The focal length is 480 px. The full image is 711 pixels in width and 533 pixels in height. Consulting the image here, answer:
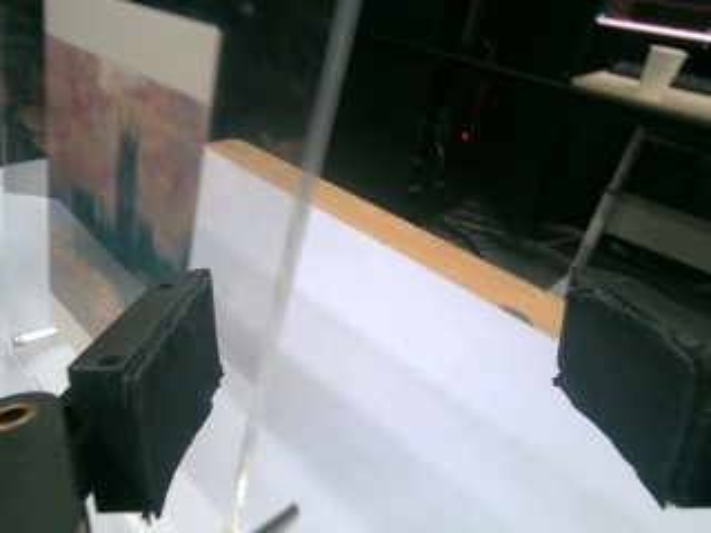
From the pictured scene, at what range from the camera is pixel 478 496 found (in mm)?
298

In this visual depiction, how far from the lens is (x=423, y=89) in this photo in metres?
1.645

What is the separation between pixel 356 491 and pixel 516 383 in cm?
16.6

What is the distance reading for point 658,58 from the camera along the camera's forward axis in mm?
1107

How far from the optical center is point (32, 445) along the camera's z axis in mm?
54

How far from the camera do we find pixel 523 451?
33.1cm

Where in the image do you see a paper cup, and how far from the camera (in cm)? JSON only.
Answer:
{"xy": [663, 63], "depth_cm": 110.8}

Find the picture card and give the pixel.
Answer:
[123,189]

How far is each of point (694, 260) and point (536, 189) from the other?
1.813ft

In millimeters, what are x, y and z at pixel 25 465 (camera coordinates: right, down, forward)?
(-35, 21, 50)

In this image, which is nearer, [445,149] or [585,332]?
[585,332]

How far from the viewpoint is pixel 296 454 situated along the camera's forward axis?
0.302 meters

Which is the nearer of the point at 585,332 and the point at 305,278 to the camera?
the point at 585,332

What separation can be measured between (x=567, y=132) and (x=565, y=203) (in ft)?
0.911

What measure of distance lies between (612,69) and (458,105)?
75.9 cm

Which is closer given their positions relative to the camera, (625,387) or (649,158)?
(625,387)

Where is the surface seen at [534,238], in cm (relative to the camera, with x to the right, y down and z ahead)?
(72.9, -11.3, 198.3)

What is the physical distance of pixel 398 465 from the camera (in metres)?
0.308

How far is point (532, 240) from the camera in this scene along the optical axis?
1.987 m
